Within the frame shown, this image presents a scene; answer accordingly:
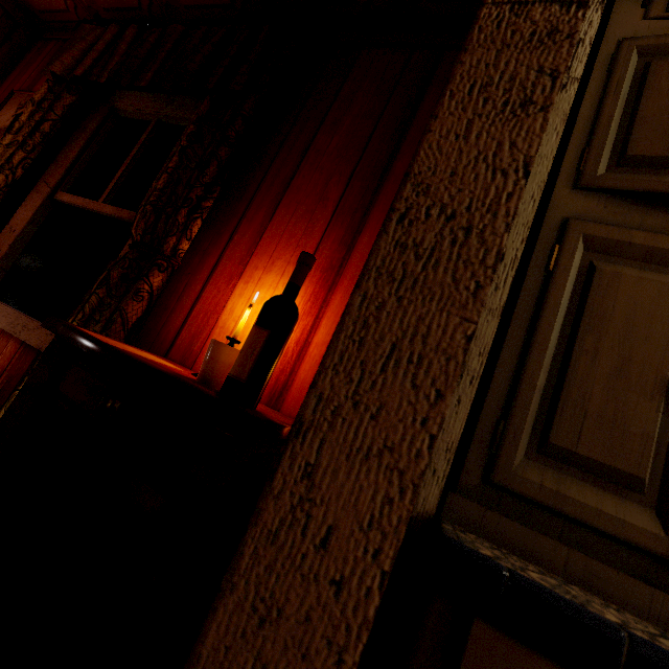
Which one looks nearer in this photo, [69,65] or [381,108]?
[381,108]

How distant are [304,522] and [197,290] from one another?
1.33m

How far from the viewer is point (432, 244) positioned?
0.61 metres

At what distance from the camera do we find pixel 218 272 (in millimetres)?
1593

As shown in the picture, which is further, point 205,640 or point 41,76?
point 41,76

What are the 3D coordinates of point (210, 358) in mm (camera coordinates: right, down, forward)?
(-376, 71, 1017)

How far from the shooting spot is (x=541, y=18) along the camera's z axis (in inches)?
28.5

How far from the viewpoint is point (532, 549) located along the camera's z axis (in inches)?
22.2

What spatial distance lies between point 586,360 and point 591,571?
35cm

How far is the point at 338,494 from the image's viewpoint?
20.2 inches

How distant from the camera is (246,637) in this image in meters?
0.48

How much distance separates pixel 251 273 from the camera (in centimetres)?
154

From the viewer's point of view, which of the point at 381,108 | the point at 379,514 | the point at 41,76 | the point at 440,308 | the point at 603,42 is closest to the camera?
the point at 379,514

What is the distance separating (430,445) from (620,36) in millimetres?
1179

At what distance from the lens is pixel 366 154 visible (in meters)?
1.61

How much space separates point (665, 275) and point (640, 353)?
18 centimetres

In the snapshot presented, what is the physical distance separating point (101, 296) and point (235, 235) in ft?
2.15

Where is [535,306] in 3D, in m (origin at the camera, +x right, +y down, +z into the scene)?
(0.42, -0.06, 0.70)

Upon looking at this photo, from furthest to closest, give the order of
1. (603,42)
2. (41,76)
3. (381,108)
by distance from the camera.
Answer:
1. (41,76)
2. (381,108)
3. (603,42)

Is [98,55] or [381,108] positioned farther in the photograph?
[98,55]

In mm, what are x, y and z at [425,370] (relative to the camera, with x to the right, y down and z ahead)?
(148, 58, 542)

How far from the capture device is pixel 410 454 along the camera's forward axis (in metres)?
0.51

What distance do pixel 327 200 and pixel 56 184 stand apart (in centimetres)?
186
